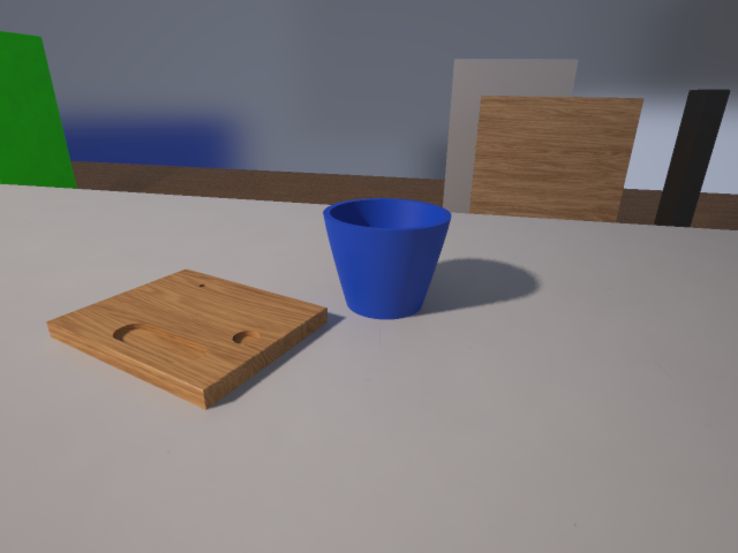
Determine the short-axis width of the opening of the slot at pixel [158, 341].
2.1cm.
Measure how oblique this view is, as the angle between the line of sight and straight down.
68°.
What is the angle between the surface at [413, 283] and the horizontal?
76°.
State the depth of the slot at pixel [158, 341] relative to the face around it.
0.4cm.
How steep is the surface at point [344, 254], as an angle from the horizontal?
77°.
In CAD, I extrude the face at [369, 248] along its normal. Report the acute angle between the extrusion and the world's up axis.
78°.
